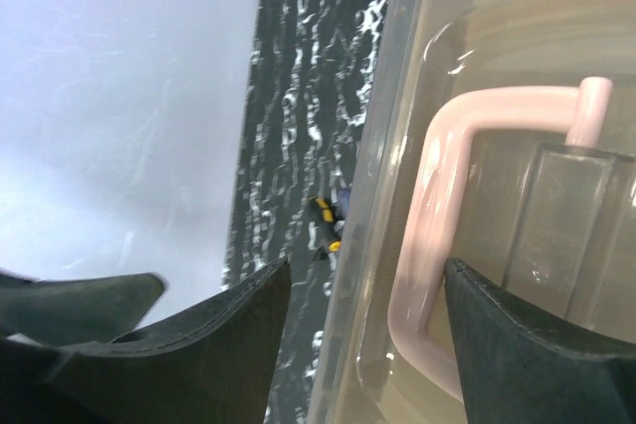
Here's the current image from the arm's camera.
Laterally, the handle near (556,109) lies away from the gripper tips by 6.2 cm right.
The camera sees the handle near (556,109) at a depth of 12.2 cm.
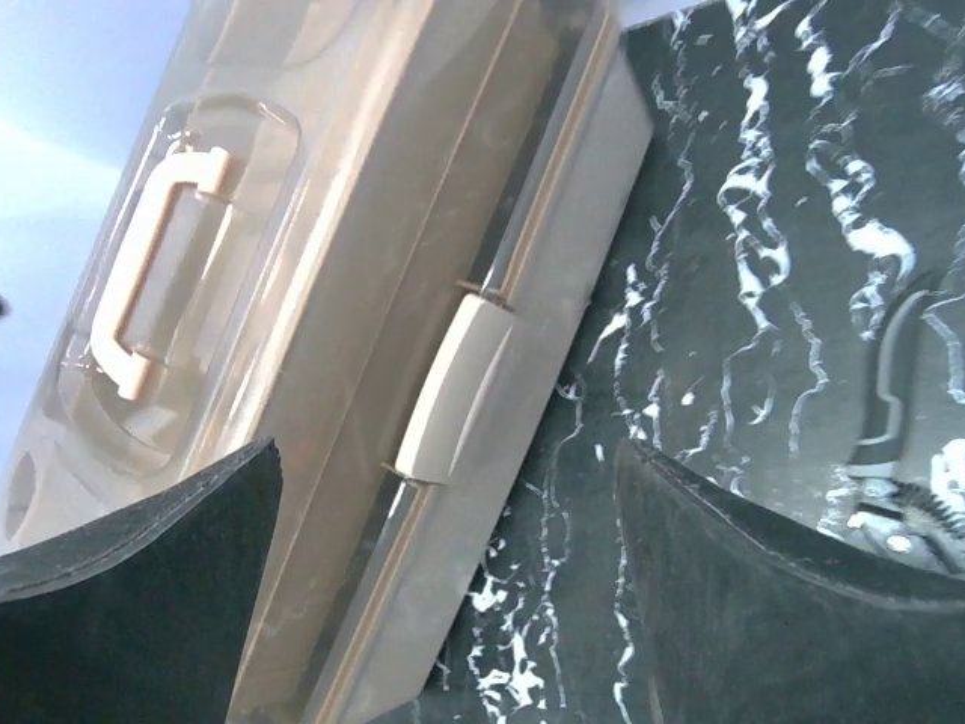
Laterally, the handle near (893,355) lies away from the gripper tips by 21.3 cm right.
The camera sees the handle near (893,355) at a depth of 30.8 cm.
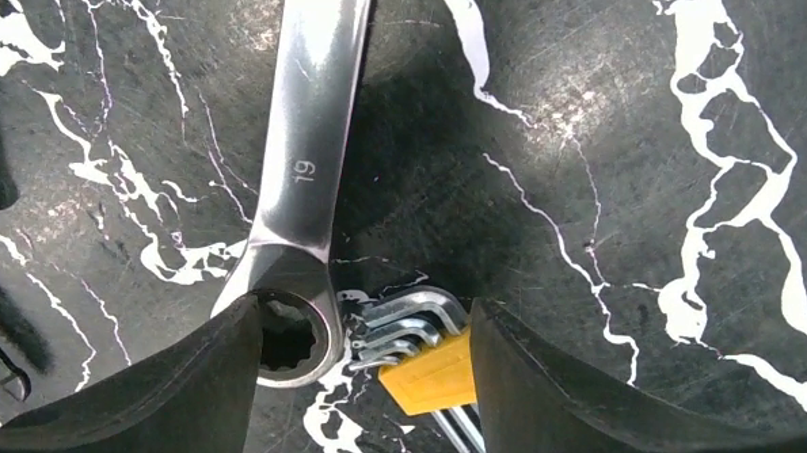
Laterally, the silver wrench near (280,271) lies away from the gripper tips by 2.1 cm left.
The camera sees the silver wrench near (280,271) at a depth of 14.8 cm.
